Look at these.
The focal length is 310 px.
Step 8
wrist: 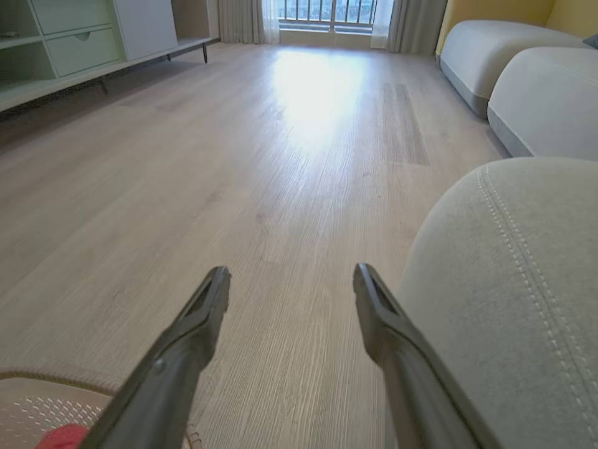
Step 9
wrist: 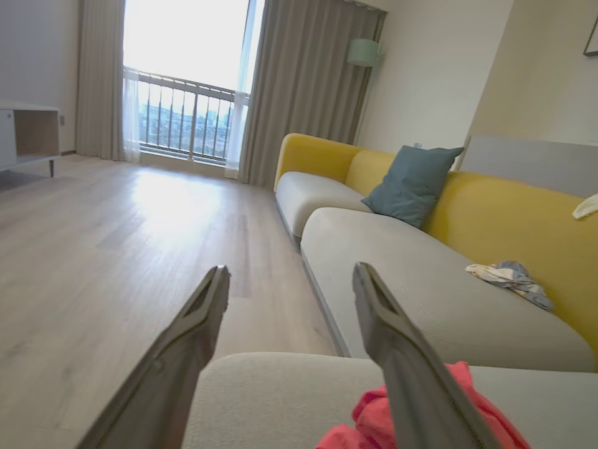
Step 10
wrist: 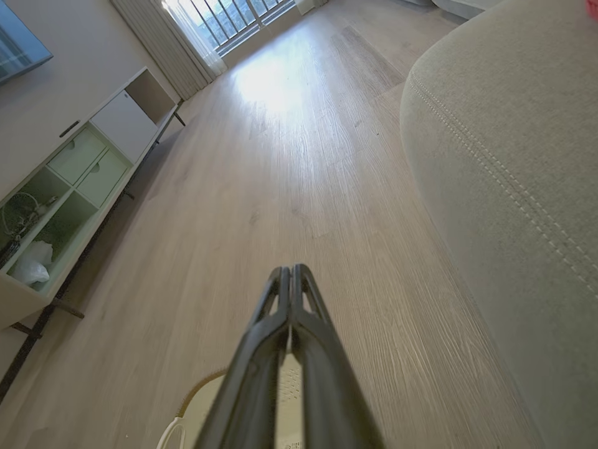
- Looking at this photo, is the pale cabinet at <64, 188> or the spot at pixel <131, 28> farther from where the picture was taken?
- the spot at pixel <131, 28>
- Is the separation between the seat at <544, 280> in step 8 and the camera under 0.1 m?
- no
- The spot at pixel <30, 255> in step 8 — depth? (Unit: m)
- 0.669 m
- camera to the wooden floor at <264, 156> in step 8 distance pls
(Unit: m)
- 1.093 m
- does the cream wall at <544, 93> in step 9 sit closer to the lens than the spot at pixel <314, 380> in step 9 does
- no
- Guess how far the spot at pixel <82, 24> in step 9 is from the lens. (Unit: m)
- 2.707 m
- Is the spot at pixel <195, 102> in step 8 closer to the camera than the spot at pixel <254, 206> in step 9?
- yes
